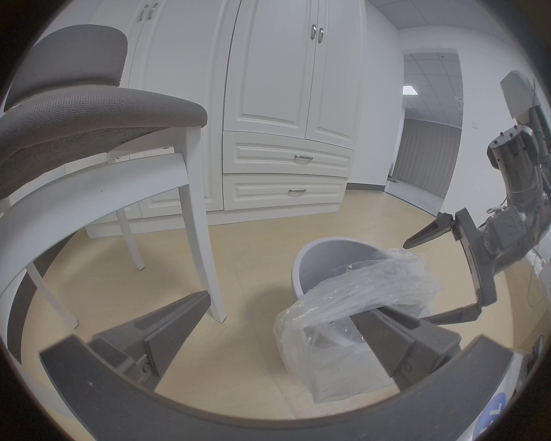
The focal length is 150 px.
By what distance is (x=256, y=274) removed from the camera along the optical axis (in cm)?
48.5

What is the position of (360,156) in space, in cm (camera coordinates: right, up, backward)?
(105.4, 79.4, -158.9)

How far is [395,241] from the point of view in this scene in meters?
0.75

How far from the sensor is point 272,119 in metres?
0.59

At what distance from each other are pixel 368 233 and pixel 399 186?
441.7 cm

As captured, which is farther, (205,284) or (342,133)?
(342,133)

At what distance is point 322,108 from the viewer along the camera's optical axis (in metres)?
0.64

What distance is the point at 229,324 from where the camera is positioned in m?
0.32

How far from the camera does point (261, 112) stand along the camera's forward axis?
1.813ft

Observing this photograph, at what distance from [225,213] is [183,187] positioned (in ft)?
1.92

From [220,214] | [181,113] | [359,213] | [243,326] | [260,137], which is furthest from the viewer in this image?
[359,213]

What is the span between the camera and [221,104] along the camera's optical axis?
1.572 ft

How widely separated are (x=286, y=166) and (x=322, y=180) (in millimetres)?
267

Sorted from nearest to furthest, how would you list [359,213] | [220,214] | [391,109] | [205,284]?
[205,284]
[220,214]
[359,213]
[391,109]

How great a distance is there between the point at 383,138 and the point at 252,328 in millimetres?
2460

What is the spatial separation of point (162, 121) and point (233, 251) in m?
0.54

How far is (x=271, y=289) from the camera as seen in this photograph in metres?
0.44

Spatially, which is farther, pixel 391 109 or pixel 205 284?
pixel 391 109

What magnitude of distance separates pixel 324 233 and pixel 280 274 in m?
0.38

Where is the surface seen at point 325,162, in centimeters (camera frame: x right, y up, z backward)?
(28.7, 33.2, -78.8)

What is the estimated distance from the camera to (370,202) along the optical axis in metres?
1.41

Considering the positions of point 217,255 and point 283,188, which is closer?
point 217,255

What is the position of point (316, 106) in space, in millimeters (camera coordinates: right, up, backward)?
(207, 576, -620)
